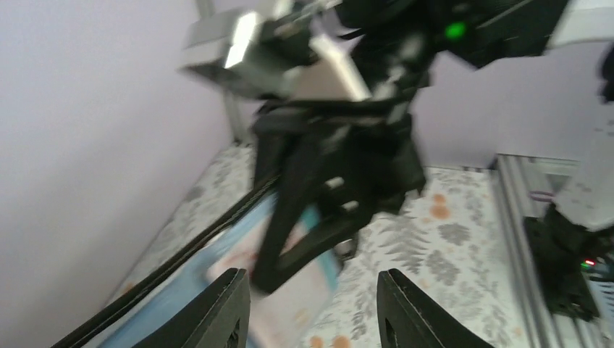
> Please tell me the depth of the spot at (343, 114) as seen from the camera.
0.162m.
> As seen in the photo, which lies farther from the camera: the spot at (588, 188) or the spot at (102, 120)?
The spot at (102, 120).
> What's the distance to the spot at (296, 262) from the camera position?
0.164m.
